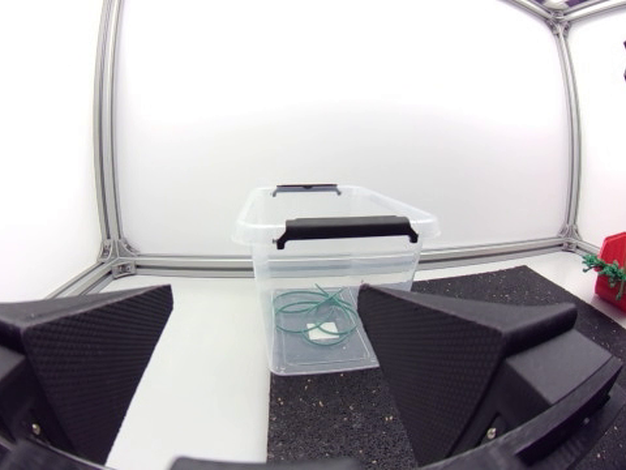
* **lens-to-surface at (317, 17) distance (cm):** 51.8
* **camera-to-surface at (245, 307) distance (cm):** 47.6
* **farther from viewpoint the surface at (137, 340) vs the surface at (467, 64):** surface at (467, 64)
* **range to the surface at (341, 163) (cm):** 61.1
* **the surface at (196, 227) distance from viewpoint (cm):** 60.8
